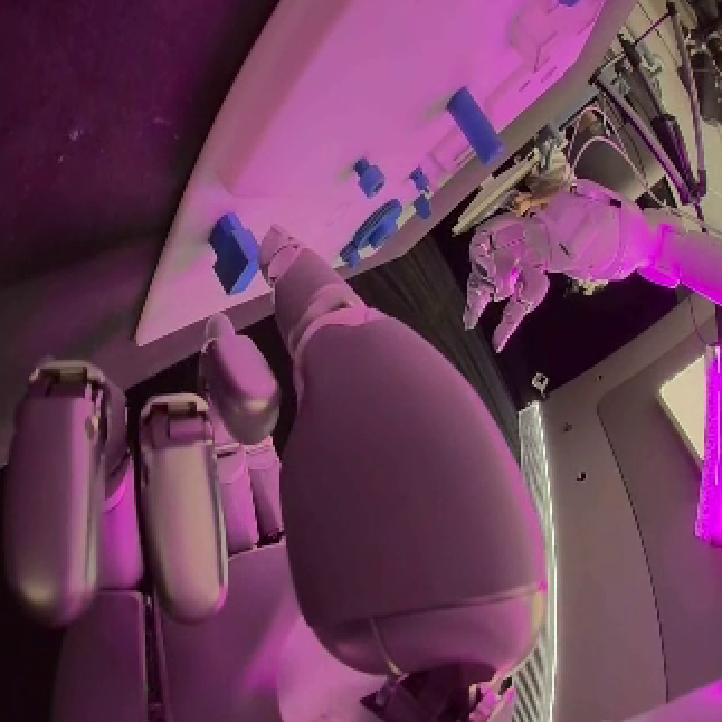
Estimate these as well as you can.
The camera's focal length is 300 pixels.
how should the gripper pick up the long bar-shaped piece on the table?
pinch it gently across its narrow sides near the middle so it stays balanced.

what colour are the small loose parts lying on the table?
they're blue.

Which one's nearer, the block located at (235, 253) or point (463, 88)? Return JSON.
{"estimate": "block located at (235, 253)"}

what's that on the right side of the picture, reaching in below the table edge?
it's another robot hand with jointed fingers, on the end of an arm.

